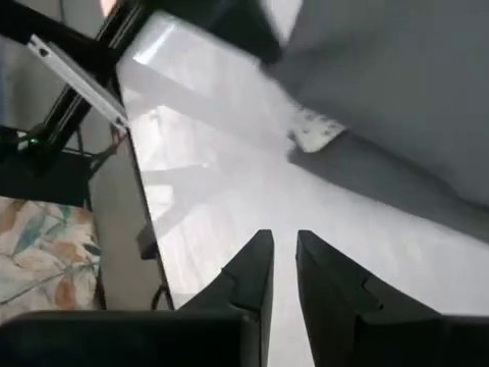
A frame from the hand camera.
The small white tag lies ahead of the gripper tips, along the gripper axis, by 6.1 in.
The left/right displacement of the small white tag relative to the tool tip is 1.3 in to the right.
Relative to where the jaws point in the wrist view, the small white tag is 0.3 in up.
